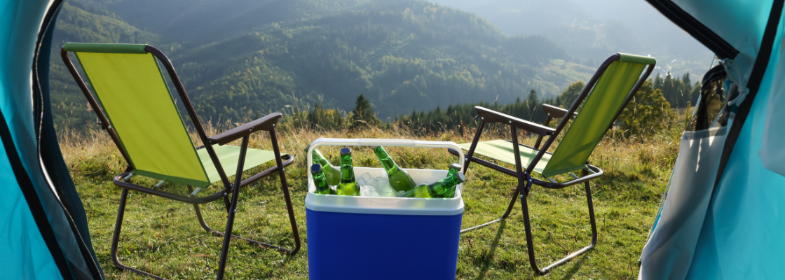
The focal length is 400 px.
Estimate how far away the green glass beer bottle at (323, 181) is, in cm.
133.2
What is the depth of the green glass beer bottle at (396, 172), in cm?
147.9
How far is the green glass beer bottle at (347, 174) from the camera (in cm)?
140.2
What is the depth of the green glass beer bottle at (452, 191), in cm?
133.4
